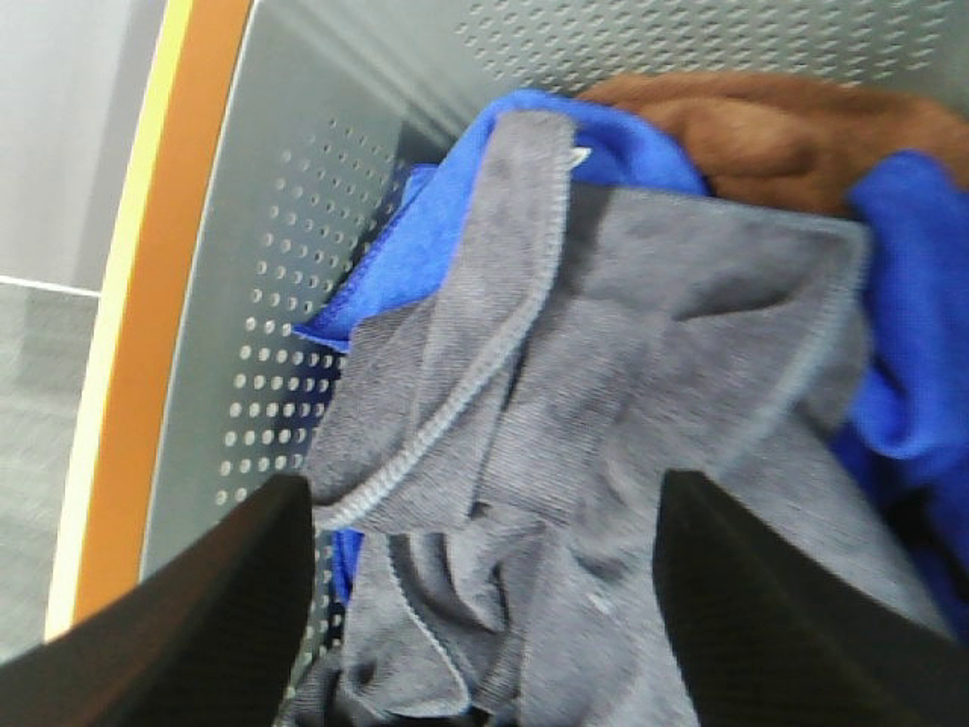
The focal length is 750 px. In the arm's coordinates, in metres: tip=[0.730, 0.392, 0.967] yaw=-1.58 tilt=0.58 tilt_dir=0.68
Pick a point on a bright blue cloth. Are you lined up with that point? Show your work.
Bright blue cloth: at (909, 302)
Going straight down, the gripper lands at: (608, 467)
Gap right in the image ≈ 0.084 m
Gap up in the image ≈ 0.051 m
Image right, in the arm's axes = (cos(yaw), sin(yaw)) = (cos(-1.58), sin(-1.58)) = (-0.009, -1.000)
Image up, in the arm's axes = (-sin(yaw), cos(yaw)) = (1.000, -0.009)
Move = gap right · image right + gap up · image up = 0.084 · (-0.009, -1.000) + 0.051 · (1.000, -0.009) = (0.050, -0.084) m
Goal = tip + move = (0.730, 0.392) + (0.050, -0.084) = (0.780, 0.308) m
Length of the move = √(0.050² + (-0.084)²) = 0.098 m
Lined up (within 0.02 m)? 0.098 ≥ 0.02, so no
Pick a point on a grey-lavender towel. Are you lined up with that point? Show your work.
Grey-lavender towel: at (606, 424)
Going straight down, the gripper lands at: (608, 467)
Gap right in the image ≈ -0.003 m
Gap up in the image ≈ 0.012 m
Image right, in the arm's axes = (cos(yaw), sin(yaw)) = (cos(-1.58), sin(-1.58)) = (-0.009, -1.000)
Image up, in the arm's axes = (-sin(yaw), cos(yaw)) = (1.000, -0.009)
Move = gap right · image right + gap up · image up = -0.003 · (-0.009, -1.000) + 0.012 · (1.000, -0.009) = (0.012, 0.003) m
Goal = tip + move = (0.730, 0.392) + (0.012, 0.003) = (0.742, 0.395) m
Length of the move = √(0.012² + 0.003²) = 0.012 m
Lined up (within 0.02 m)? 0.012 < 0.02, so yes
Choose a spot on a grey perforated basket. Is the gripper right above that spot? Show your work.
Grey perforated basket: at (289, 302)
Going straight down, the gripper lands at: (608, 467)
Gap right in the image ≈ -0.123 m
Gap up in the image ≈ 0.053 m
Image right, in the arm's axes = (cos(yaw), sin(yaw)) = (cos(-1.58), sin(-1.58)) = (-0.009, -1.000)
Image up, in the arm's axes = (-sin(yaw), cos(yaw)) = (1.000, -0.009)
Move = gap right · image right + gap up · image up = -0.123 · (-0.009, -1.000) + 0.053 · (1.000, -0.009) = (0.054, 0.123) m
Goal = tip + move = (0.730, 0.392) + (0.054, 0.123) = (0.784, 0.515) m
Length of the move = √(0.054² + 0.123²) = 0.134 m
Lined up (within 0.02 m)? 0.134 ≥ 0.02, so no
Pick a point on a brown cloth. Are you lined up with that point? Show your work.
Brown cloth: at (759, 131)
Going straight down, the gripper lands at: (608, 467)
Gap right in the image ≈ 0.040 m
Gap up in the image ≈ 0.123 m
Image right, in the arm's axes = (cos(yaw), sin(yaw)) = (cos(-1.58), sin(-1.58)) = (-0.009, -1.000)
Image up, in the arm's axes = (-sin(yaw), cos(yaw)) = (1.000, -0.009)
Move = gap right · image right + gap up · image up = 0.040 · (-0.009, -1.000) + 0.123 · (1.000, -0.009) = (0.123, -0.041) m
Goal = tip + move = (0.730, 0.392) + (0.123, -0.041) = (0.853, 0.351) m
Length of the move = √(0.123² + (-0.041)²) = 0.130 m
Lined up (within 0.02 m)? 0.130 ≥ 0.02, so no
